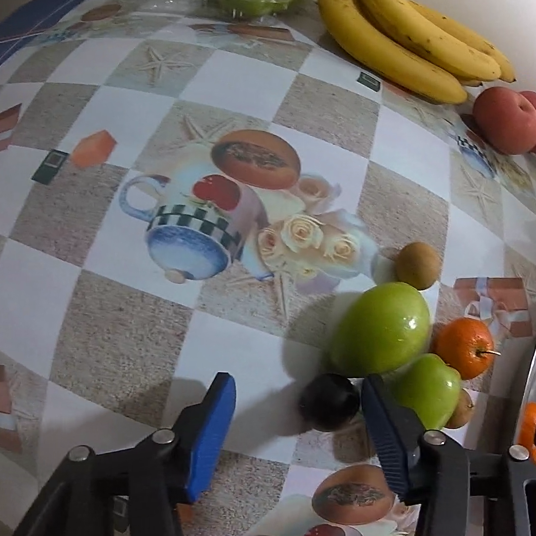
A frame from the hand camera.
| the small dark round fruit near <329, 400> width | 3 cm. |
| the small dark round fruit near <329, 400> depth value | 12 cm. |
